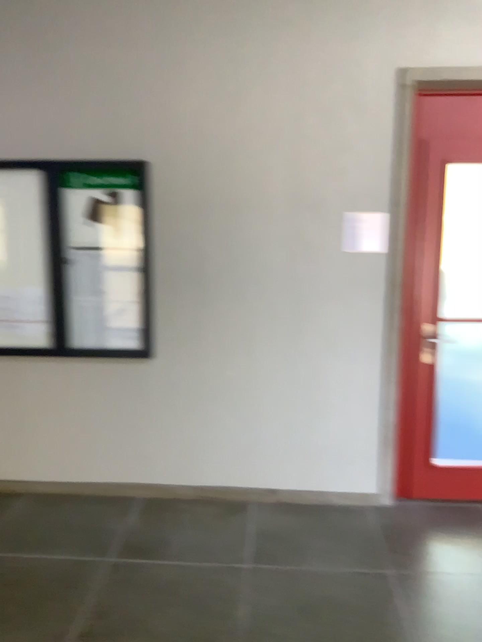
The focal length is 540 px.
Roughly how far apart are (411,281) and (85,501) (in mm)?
2310

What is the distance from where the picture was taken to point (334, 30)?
114 inches

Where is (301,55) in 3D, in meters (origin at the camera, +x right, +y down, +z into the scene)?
(0.33, -1.40, 2.92)

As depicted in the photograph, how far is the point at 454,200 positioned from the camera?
3.02 m

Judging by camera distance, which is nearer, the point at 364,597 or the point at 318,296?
the point at 364,597

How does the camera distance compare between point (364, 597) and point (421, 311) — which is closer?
point (364, 597)

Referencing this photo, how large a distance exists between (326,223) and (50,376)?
1.88 meters

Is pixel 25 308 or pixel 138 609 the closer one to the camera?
pixel 138 609

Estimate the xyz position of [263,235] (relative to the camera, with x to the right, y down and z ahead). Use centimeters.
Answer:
(13, -44, 308)

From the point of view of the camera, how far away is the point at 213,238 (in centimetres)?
310

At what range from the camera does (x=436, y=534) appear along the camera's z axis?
114 inches

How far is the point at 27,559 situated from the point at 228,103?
259 centimetres

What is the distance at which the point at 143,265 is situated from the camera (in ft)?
10.3

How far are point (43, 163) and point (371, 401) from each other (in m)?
2.35

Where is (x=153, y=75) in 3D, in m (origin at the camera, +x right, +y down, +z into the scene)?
(-0.48, -1.32, 2.99)

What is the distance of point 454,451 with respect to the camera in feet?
10.5

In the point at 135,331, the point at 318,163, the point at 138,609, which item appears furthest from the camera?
the point at 135,331

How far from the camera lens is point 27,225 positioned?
125 inches

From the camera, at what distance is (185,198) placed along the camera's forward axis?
3.08m

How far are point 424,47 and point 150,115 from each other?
1515mm

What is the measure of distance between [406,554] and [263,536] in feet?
2.38

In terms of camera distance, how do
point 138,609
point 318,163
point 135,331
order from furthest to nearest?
1. point 135,331
2. point 318,163
3. point 138,609

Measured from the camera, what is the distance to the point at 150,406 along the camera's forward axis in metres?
3.27
